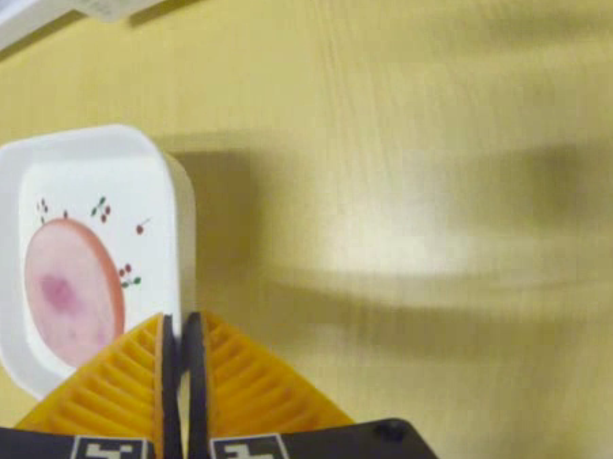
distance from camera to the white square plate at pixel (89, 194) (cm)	19.0
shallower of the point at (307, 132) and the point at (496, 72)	point at (496, 72)
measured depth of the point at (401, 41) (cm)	19.0
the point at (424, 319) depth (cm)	19.5
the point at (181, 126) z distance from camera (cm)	23.4
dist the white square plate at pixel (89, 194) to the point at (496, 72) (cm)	20.5
